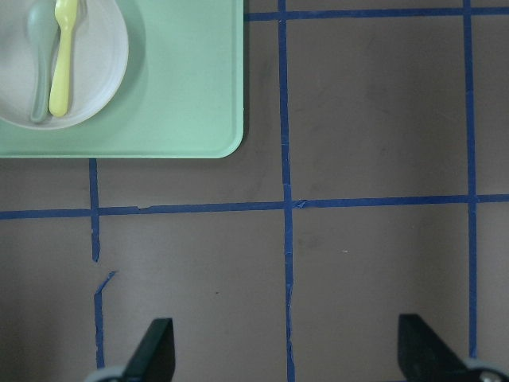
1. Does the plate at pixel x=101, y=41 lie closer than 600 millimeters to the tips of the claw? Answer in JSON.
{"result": true}
